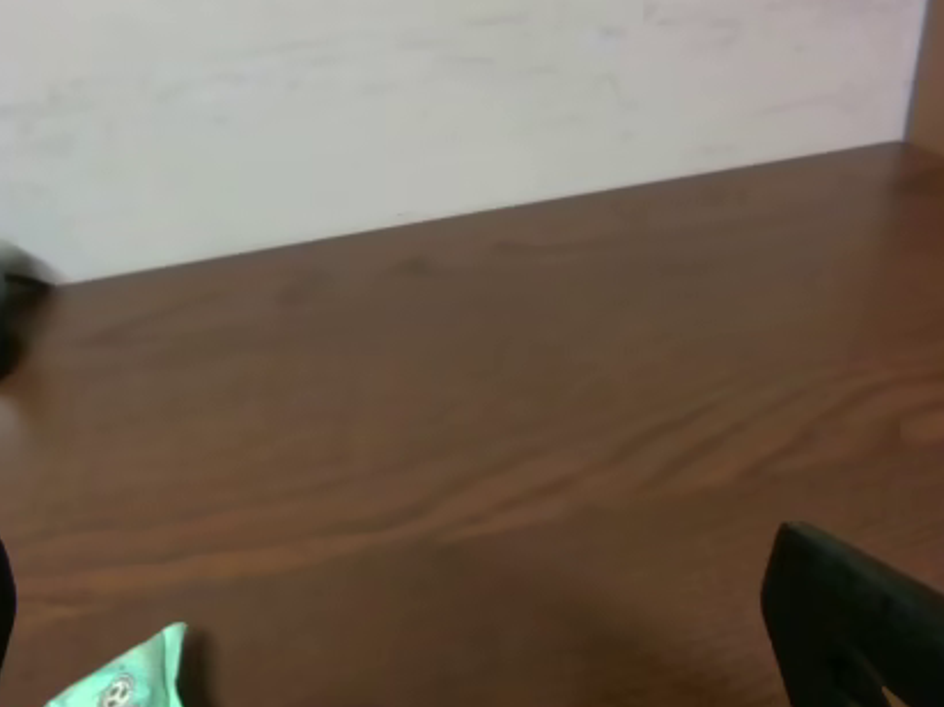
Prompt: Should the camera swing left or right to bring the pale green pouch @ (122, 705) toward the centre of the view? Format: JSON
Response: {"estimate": "left"}

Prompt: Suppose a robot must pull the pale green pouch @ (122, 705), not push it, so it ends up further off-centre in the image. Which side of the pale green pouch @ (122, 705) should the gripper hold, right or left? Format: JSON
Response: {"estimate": "left"}

